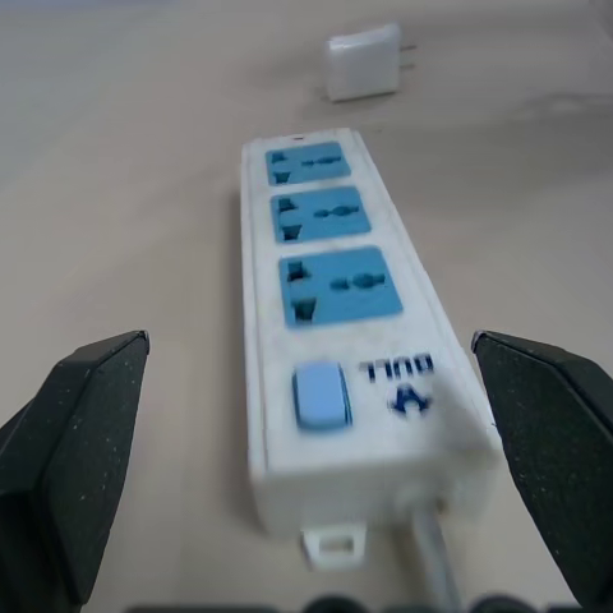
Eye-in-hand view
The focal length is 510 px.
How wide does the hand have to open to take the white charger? The estimated width of the white charger is 4.8 centimeters.
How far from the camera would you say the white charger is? The distance from the camera to the white charger comes out to 31.4 centimeters.
